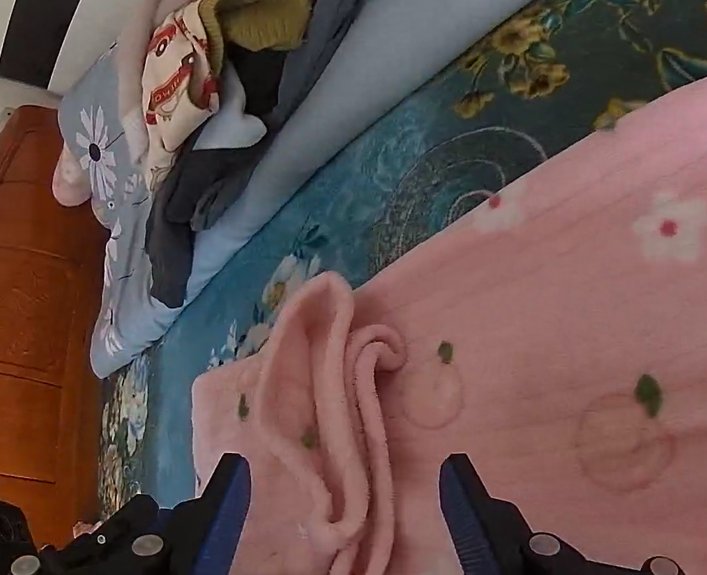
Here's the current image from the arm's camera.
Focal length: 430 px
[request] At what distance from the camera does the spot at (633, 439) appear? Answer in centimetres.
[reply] Approx. 12.5 cm
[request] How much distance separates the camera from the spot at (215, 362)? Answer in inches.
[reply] Approx. 19.6 in
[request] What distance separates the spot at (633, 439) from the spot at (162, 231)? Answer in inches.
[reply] Approx. 18.6 in
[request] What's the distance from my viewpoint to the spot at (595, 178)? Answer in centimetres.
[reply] Approx. 16.1 cm
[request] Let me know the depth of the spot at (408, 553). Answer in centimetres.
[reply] Approx. 16.7 cm
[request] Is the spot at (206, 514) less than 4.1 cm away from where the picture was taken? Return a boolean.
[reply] False
